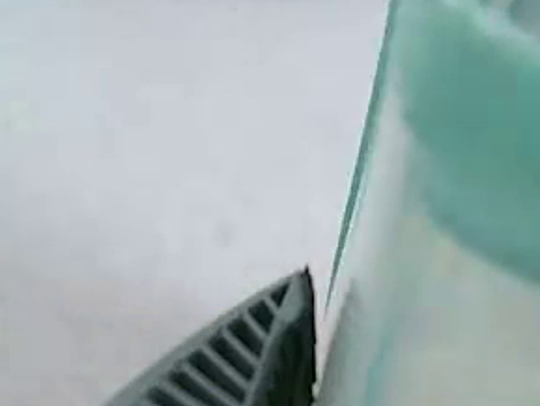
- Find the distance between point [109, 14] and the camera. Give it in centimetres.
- around 42.7 centimeters
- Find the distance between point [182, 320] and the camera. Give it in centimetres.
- around 30.7 centimeters
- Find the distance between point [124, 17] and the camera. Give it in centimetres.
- around 42.7 centimeters
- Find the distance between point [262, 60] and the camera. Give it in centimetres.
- around 40.7 centimeters
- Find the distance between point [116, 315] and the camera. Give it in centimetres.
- around 30.9 centimeters
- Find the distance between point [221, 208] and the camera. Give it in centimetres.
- around 34.2 centimeters
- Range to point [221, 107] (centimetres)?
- around 38.4 centimeters
